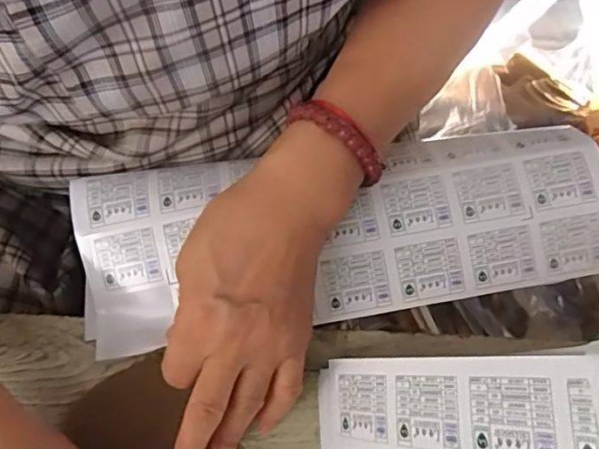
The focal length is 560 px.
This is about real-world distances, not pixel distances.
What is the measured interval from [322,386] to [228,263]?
106 mm

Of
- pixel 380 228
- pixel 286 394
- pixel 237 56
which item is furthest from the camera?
pixel 380 228

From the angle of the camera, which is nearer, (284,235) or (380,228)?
(284,235)

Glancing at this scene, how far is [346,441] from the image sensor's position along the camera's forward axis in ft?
1.00

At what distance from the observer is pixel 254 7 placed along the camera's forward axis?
24.7 cm

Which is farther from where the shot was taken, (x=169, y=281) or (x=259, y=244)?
(x=169, y=281)

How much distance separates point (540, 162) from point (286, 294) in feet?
0.61

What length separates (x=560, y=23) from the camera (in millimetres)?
1089

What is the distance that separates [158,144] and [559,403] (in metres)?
0.26

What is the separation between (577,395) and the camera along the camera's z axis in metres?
0.21

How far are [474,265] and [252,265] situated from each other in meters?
0.14

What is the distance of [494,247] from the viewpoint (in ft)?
1.11

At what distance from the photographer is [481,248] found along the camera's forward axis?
338 mm

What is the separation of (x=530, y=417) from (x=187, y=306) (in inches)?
6.38

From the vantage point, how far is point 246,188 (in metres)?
0.29

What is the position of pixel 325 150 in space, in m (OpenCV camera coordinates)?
(0.013, -0.038, 0.287)

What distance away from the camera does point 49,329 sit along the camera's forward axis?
1.144 feet

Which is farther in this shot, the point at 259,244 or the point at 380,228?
the point at 380,228

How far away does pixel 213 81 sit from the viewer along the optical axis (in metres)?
0.28

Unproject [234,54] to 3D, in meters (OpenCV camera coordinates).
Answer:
(-0.031, -0.082, 0.268)

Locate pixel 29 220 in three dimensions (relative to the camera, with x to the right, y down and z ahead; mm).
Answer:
(-207, -3, 423)

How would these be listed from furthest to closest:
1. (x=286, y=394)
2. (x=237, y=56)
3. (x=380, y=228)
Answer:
1. (x=380, y=228)
2. (x=286, y=394)
3. (x=237, y=56)

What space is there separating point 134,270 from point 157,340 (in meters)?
0.04
